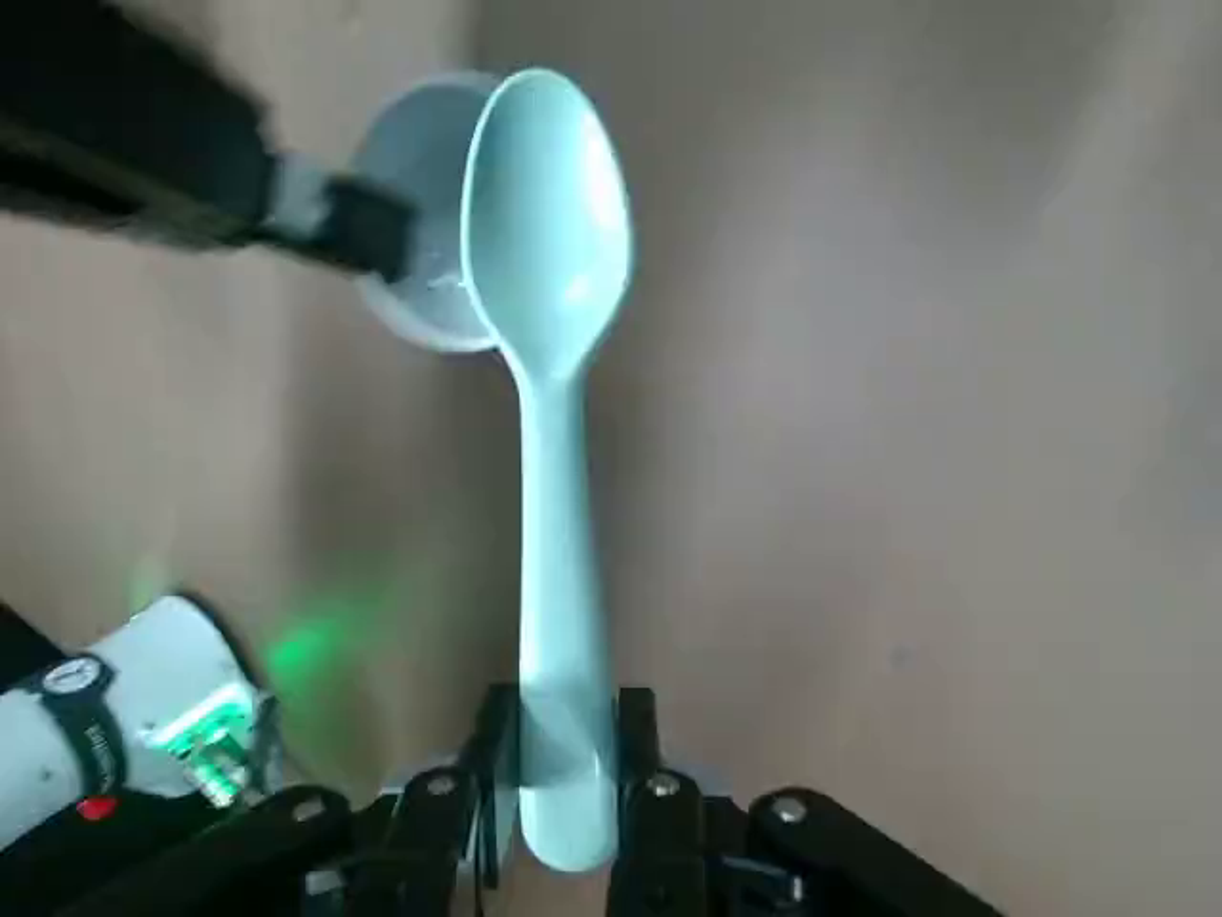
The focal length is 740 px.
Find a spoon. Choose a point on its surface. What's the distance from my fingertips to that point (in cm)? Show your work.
Where the fingertips would meet: at (573, 721), depth ≈ 15.6 cm
Spoon: at (545, 199), depth ≈ 16.5 cm
Forward = object depth - fingertip depth = 16.5 - 15.6 = 0.9 cm
Right of the fingertips ≈ -0.7 cm
Down from the fingertips ≈ -11.3 cm
Straight-line distance = sqrt(forward^2 + right^2 + down^2) = sqrt(0.9^2 + (-0.7)^2 + (-11.3)^2) = 11.4 cm
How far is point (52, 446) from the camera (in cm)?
76.6
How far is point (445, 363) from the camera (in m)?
0.461
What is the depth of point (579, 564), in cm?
14.9
